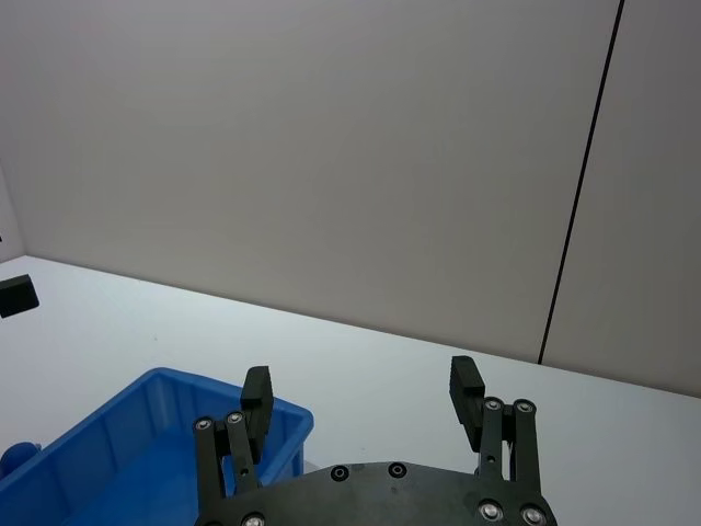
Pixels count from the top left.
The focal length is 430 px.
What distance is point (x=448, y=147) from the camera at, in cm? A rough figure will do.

51

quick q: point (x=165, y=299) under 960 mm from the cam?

yes

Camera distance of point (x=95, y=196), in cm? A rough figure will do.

76

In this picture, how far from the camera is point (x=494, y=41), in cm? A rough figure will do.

45

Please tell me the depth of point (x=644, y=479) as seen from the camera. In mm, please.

398

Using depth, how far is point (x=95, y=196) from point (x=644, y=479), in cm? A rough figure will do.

87

